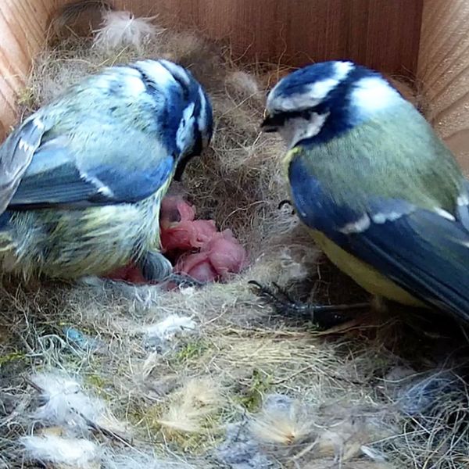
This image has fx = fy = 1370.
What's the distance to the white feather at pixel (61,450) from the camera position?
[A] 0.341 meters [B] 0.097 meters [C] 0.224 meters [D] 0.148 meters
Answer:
A
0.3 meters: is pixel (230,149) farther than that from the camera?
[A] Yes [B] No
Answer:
A
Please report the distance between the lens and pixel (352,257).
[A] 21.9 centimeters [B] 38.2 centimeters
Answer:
B
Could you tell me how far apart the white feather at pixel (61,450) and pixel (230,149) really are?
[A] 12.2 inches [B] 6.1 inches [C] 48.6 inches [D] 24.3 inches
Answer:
B
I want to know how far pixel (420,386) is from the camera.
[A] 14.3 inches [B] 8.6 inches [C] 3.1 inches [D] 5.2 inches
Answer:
A
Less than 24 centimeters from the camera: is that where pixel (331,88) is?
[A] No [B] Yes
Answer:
A
